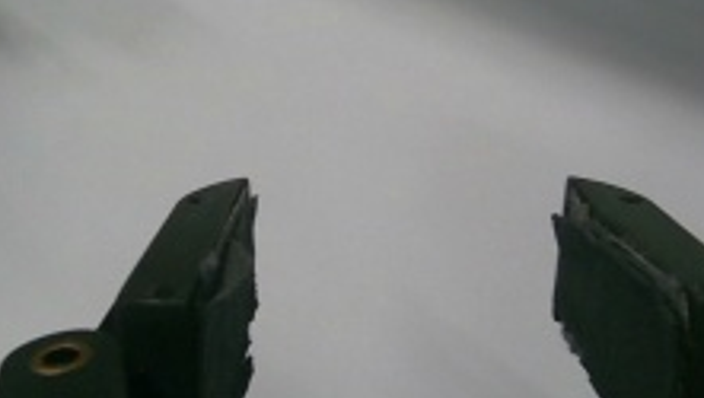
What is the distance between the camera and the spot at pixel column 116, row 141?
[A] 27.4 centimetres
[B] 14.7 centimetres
A
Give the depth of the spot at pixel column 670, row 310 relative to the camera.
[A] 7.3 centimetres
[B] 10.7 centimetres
A
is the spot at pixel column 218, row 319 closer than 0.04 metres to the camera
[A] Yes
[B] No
B
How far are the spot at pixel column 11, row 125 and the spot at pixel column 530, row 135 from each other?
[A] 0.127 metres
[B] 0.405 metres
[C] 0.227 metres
C
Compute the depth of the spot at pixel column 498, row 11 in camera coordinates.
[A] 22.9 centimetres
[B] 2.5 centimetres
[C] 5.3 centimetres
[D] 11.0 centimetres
A
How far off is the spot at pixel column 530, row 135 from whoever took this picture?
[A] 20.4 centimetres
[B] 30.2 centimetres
A
